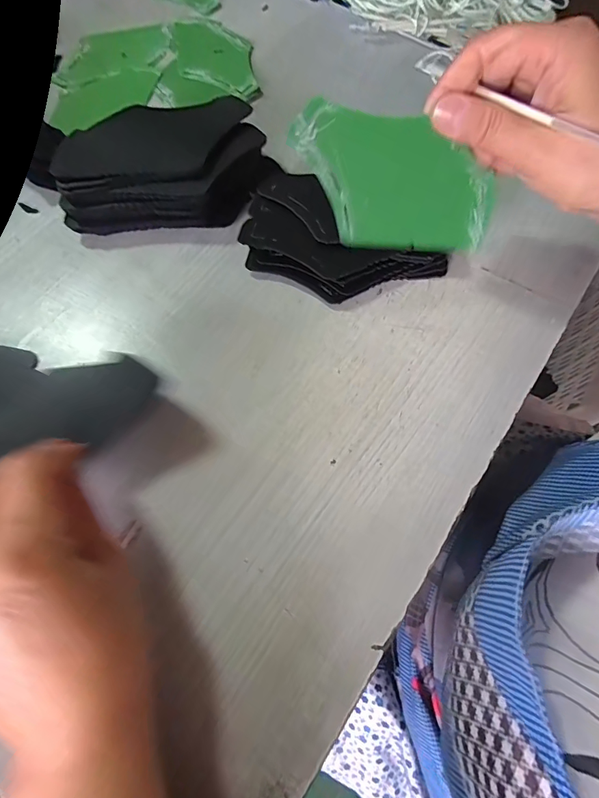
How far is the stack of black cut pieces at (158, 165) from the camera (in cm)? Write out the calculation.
Opposite edges: (51, 166), (265, 143)
Actual span ≈ 16.3 cm
Span in the image = √((265 - 51)² + (166 - 143)²) = 215 px
Focal length ≈ 410 px
Depth = focal length × actual span / span in the image = 410 × 16.3 / 215 = 31.1 cm
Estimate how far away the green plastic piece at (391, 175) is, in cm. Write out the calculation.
Opposite edges: (287, 143), (494, 181)
Actual span ≈ 12.6 cm
Span in the image = √((494 - 287)² + (181 - 143)²) = 210 px
Depth = focal length × actual span / span in the image = 410 × 12.6 / 210 = 24.6 cm
